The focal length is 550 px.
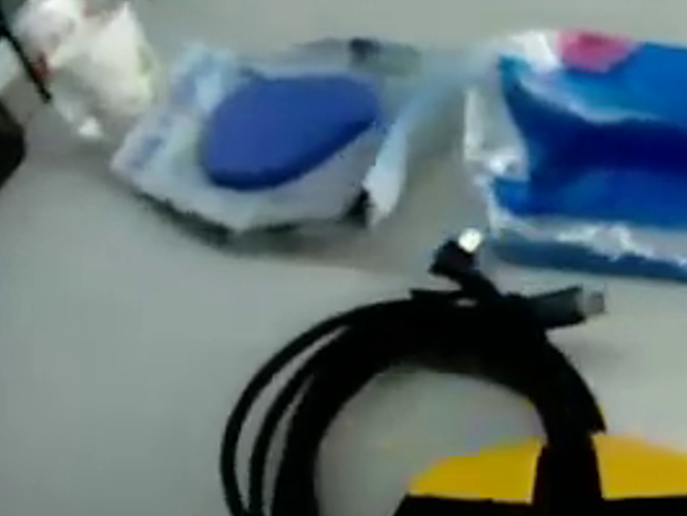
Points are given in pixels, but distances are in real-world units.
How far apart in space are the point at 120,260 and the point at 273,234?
10.5cm

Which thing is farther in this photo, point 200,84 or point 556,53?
point 200,84

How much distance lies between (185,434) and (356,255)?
0.095m

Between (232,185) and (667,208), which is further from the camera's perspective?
(232,185)

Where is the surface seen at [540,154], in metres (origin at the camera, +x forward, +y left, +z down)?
(0.168, -0.063, -0.034)

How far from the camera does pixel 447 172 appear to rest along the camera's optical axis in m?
0.206

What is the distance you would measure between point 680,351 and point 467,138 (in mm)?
95

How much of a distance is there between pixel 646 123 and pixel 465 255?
0.070 metres

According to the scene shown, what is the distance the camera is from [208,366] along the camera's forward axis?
20.7 centimetres

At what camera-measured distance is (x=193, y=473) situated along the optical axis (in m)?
0.183

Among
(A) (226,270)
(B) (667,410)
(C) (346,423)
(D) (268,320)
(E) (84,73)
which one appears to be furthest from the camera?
(E) (84,73)

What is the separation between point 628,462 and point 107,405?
21.1cm

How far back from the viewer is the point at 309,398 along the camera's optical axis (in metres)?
0.162

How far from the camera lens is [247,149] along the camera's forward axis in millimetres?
258

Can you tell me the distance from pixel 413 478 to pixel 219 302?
0.112m

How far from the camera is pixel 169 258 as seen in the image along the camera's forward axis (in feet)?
0.851

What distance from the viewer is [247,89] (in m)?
0.296

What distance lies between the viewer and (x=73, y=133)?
444 millimetres

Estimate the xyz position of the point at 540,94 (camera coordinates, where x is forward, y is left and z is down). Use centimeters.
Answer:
(16.3, -6.2, -5.3)

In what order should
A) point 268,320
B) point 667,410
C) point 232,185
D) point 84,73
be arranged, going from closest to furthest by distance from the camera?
point 667,410, point 268,320, point 232,185, point 84,73

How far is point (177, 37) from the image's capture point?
463mm

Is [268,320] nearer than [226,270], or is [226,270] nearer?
[268,320]

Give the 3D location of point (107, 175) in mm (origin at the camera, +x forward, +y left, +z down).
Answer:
(352, 166, -49)
